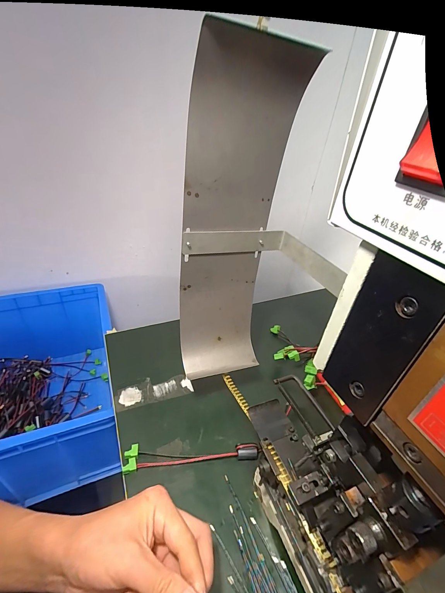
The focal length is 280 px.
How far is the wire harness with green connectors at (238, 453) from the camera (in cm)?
38.8
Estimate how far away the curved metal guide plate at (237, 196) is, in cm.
34.4
